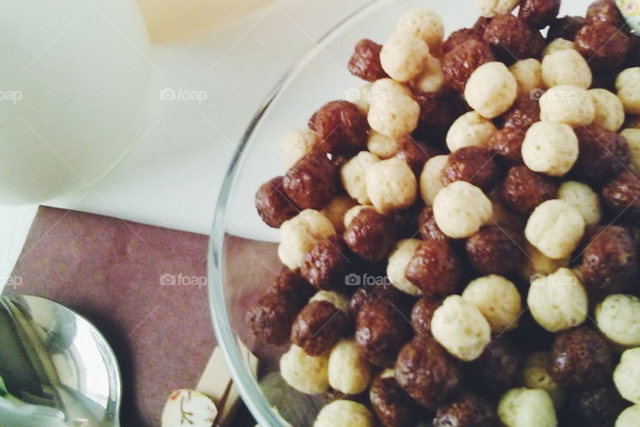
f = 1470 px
Work out how far the chocolate cereal ball at (278, 307) is from the camera's viewpoint.
[A] 29.6 cm [B] 6.6 cm [C] 18.0 cm [D] 10.9 cm
Answer: A
Distance of the spoon bowl at (47, 379) from the lens?
[A] 31.9 cm [B] 64.7 cm [C] 131.1 cm
Answer: A
What size is the chocolate cereal ball at (278, 307) along its longest edge? Answer in centimeters.
Answer: 1.6 cm
How much distance lies between the chocolate cereal ball at (278, 307) and the spoon bowl at (47, 379), point to point?
[A] 3.7 cm [B] 5.9 cm [C] 9.5 cm
Answer: B
